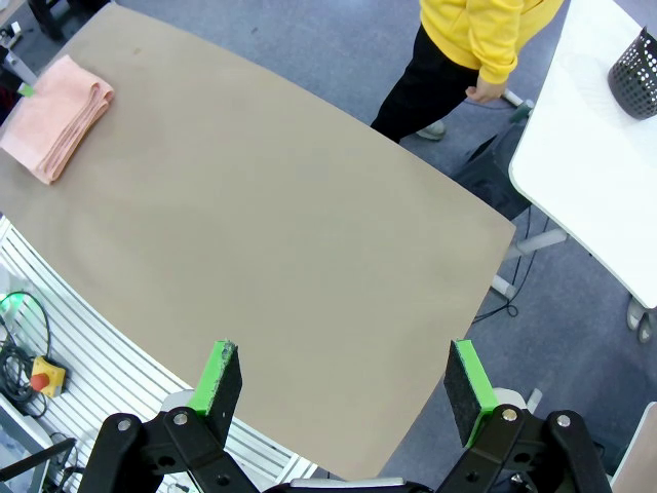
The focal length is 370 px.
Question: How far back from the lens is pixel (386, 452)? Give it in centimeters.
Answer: About 61.4 cm from the camera.

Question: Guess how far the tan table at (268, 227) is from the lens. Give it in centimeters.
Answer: Approximately 66.5 cm.

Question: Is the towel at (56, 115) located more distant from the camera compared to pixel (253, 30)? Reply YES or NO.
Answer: NO.

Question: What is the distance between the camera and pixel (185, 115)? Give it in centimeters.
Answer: Depth: 69.0 cm.

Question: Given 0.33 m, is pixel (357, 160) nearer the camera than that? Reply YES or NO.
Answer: NO.

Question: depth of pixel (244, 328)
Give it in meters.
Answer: It's about 0.632 m away.

